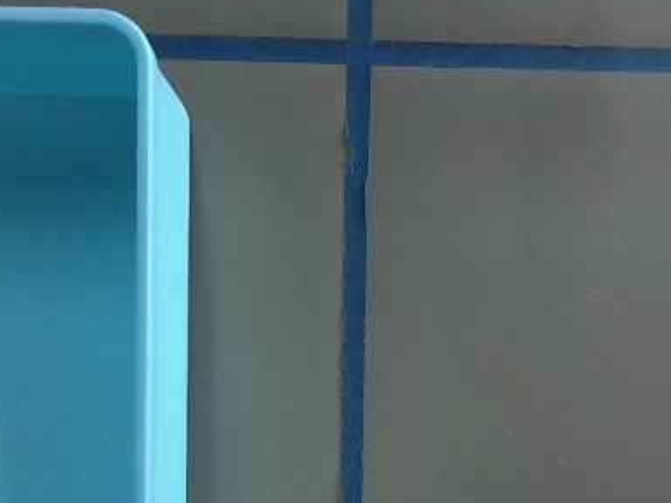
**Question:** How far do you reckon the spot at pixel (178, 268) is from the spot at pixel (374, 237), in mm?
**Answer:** 83 millimetres

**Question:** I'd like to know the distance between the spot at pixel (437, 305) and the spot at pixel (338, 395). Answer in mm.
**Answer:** 58 millimetres

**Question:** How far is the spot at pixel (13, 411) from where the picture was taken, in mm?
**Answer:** 346 millimetres

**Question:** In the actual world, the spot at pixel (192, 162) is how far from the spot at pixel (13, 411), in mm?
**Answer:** 129 millimetres

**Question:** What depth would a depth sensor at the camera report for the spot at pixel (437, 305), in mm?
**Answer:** 345 millimetres

